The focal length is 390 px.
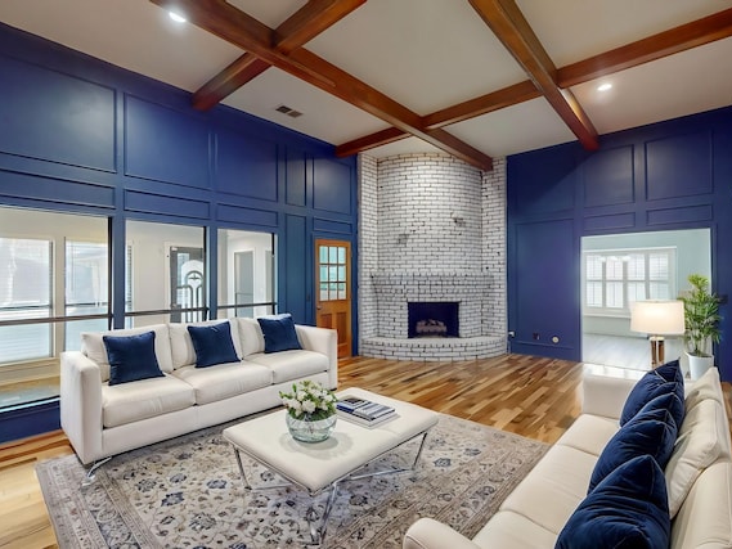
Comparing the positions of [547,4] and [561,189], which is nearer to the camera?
[547,4]

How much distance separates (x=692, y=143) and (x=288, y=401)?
5.76 meters

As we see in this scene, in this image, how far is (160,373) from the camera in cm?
323

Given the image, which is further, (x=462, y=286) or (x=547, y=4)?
(x=462, y=286)

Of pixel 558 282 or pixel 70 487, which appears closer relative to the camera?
pixel 70 487

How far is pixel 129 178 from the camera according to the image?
3820 mm

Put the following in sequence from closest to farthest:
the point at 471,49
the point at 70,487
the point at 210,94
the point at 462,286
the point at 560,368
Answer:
the point at 70,487 < the point at 471,49 < the point at 210,94 < the point at 560,368 < the point at 462,286

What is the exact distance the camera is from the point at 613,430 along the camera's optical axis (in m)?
2.15

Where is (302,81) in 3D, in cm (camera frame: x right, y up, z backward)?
(-64, 195, -395)

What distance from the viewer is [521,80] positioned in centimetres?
389

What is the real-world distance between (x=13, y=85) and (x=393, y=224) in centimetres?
470

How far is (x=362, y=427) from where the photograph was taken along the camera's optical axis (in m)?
2.38

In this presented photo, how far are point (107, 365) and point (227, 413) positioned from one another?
1.01 m

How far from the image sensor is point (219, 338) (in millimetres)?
3663

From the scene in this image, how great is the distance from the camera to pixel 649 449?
3.98ft

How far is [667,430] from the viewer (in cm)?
127

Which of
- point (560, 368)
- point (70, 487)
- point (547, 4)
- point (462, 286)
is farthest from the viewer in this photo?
point (462, 286)

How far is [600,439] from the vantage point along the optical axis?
2.05 meters

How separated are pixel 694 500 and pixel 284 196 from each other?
494 cm

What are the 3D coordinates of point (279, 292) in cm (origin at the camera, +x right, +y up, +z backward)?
(-115, -24, -519)

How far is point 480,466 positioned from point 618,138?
501 centimetres

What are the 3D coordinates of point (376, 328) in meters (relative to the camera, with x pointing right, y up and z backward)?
(0.17, -0.90, -6.49)

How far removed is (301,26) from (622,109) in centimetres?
395
